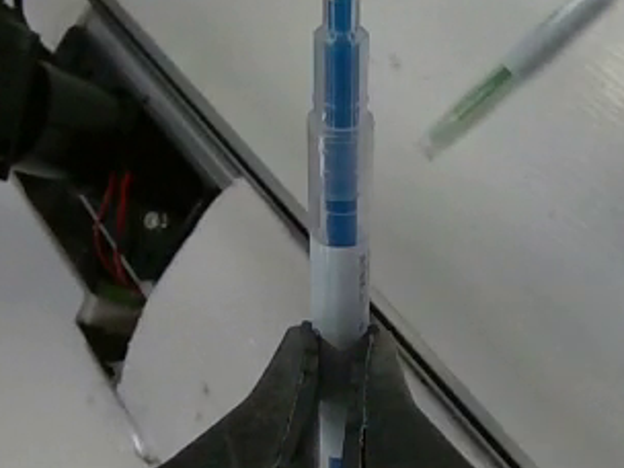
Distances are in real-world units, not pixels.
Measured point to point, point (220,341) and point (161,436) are 0.065 m apart.
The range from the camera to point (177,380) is 0.429 m.
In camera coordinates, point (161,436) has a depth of 0.430 m.
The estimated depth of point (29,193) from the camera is 0.562 m.
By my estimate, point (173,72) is 0.488 m from the camera.
